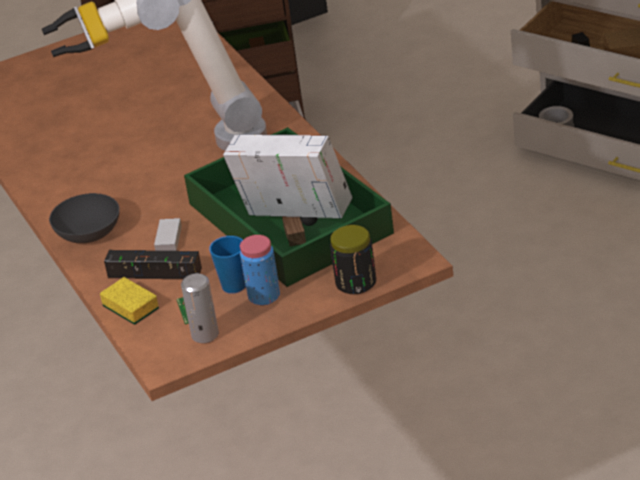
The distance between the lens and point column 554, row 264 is 5.09 metres.
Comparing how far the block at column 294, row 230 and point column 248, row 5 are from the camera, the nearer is the block at column 294, row 230.
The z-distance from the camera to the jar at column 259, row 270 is 3.65 metres.
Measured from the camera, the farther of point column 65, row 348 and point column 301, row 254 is point column 65, row 348.
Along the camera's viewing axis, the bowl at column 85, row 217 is 4.00 metres out.
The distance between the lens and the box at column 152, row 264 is 3.79 metres.
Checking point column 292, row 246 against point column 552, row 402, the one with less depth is point column 292, row 246.
